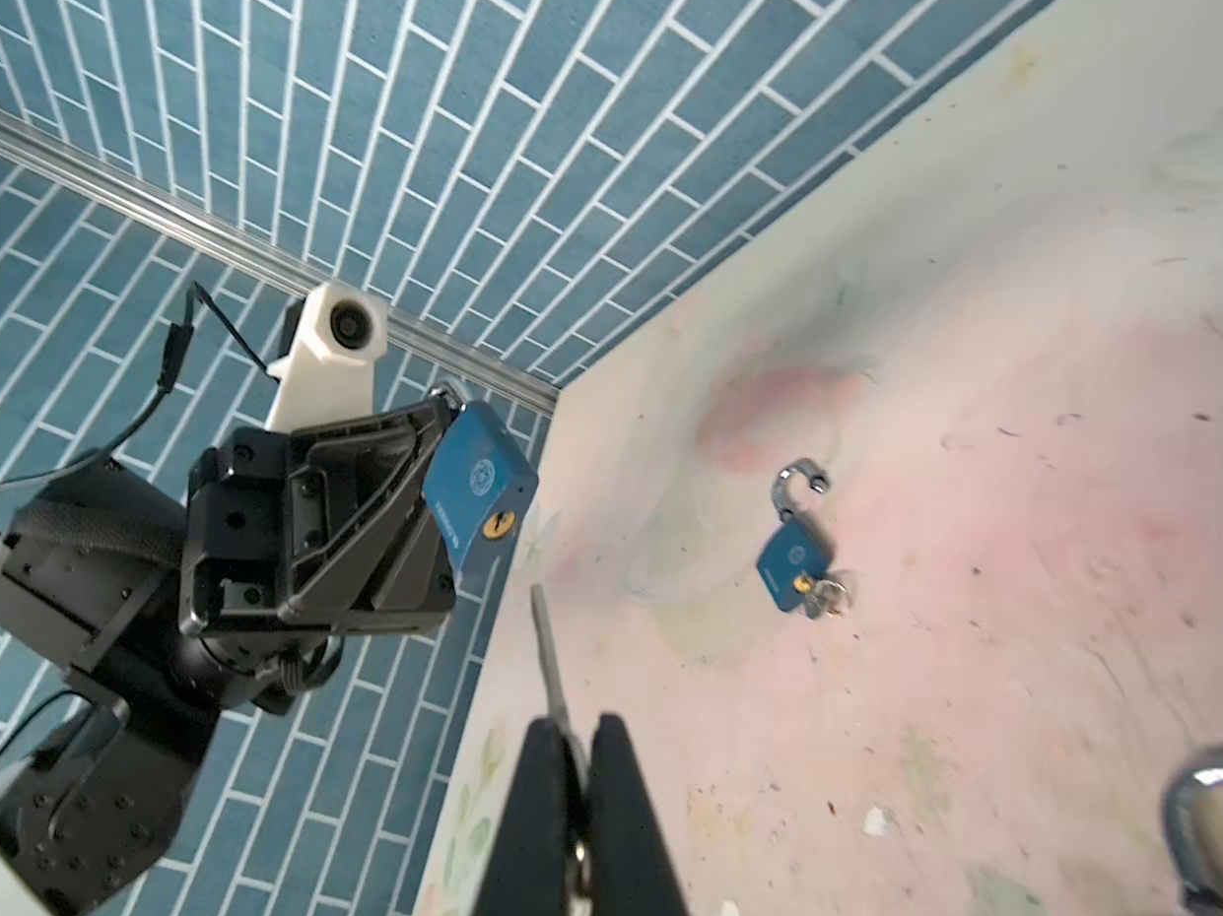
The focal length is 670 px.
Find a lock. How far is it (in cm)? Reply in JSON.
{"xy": [792, 566], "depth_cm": 36.5}
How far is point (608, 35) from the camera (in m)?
0.484
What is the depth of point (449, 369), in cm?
93.4
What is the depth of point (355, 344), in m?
0.293
